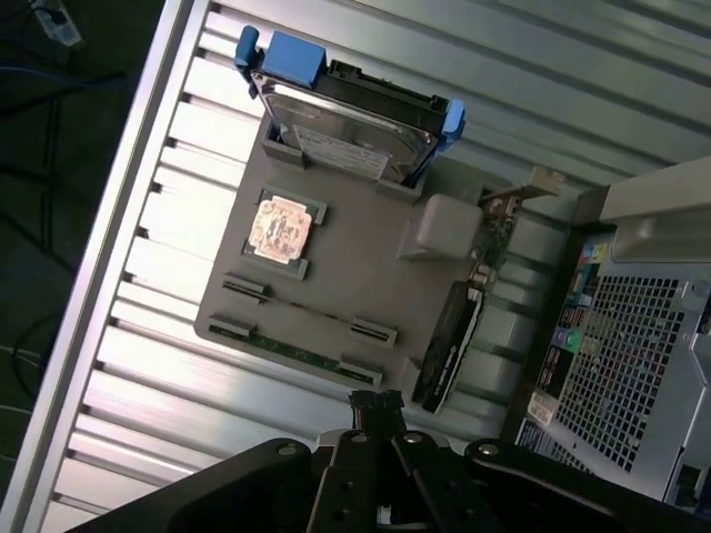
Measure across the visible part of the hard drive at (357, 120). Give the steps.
True span ≈ 11.1 cm
Edge pixels: (242, 75), (439, 152)
Span in the image = √((439 − 242)² + (152 − 75)²) = 212 px
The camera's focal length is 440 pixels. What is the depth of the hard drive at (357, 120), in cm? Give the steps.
Depth = focal length × true span / span in the image = 440 × 11.1 / 212 = 23.0 cm
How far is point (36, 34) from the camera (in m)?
1.12
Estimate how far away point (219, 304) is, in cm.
36.1
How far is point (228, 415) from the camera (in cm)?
37.2
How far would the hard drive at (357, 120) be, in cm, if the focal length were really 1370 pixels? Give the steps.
Depth = focal length × true span / span in the image = 1370 × 11.1 / 212 = 71.7 cm
